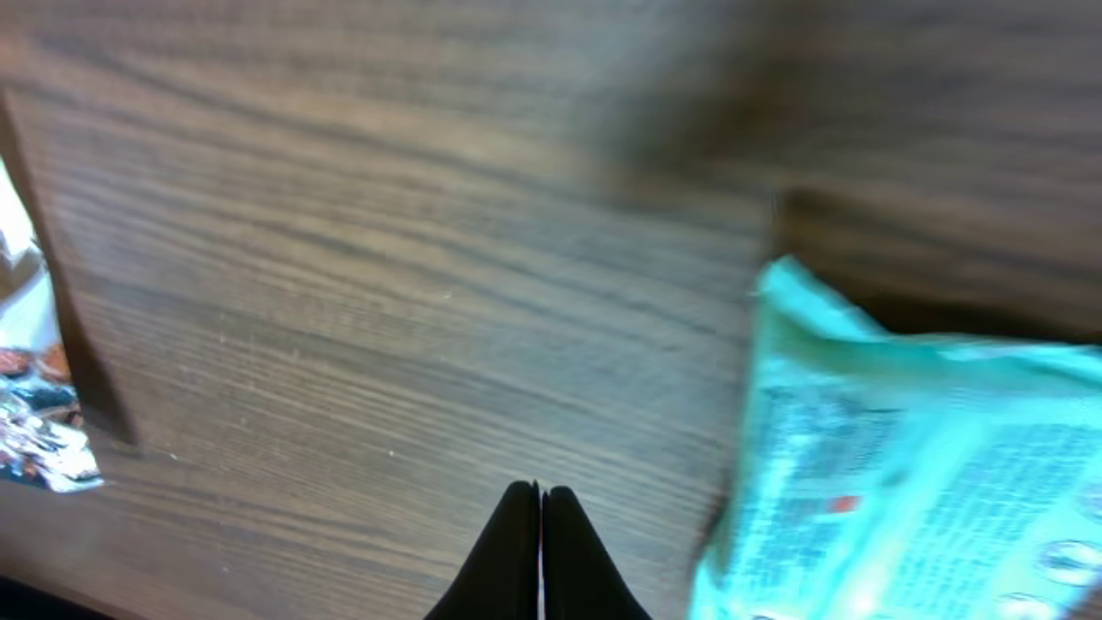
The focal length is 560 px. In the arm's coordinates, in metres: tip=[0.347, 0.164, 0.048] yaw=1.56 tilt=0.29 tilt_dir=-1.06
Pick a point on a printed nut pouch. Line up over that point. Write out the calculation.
Printed nut pouch: pixel (47, 458)
Going straight down, the gripper lands at: (600, 337)
Offset right in the picture ≈ -0.204 m
Offset up in the picture ≈ -0.083 m
Picture right, in the arm's axes = (cos(yaw), sin(yaw)) = (cos(1.56), sin(1.56)) = (0.011, 1.000)
Picture up, in the arm's axes = (-sin(yaw), cos(yaw)) = (-1.000, 0.011)
Move = offset right · picture right + offset up · picture up = -0.204 · (0.011, 1.000) + (-0.083) · (-1.000, 0.011) = (0.081, -0.205) m
Target = tip + move = (0.347, 0.164) + (0.081, -0.205) = (0.428, -0.041) m
Distance to move = √(0.081² + (-0.205)²) = 0.220 m
Lined up before moving (within 0.02 m)? 0.220 ≥ 0.02, so no
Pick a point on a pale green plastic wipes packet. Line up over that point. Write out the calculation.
Pale green plastic wipes packet: pixel (916, 508)
Going straight down, the gripper lands at: (600, 337)
Offset right in the picture ≈ 0.075 m
Offset up in the picture ≈ -0.024 m
Picture right, in the arm's axes = (cos(yaw), sin(yaw)) = (cos(1.56), sin(1.56)) = (0.011, 1.000)
Picture up, in the arm's axes = (-sin(yaw), cos(yaw)) = (-1.000, 0.011)
Move = offset right · picture right + offset up · picture up = 0.075 · (0.011, 1.000) + (-0.024) · (-1.000, 0.011) = (0.025, 0.075) m
Target = tip + move = (0.347, 0.164) + (0.025, 0.075) = (0.372, 0.239) m
Distance to move = √(0.025² + 0.075²) = 0.079 m
Lined up before moving (within 0.02 m)? 0.079 ≥ 0.02, so no
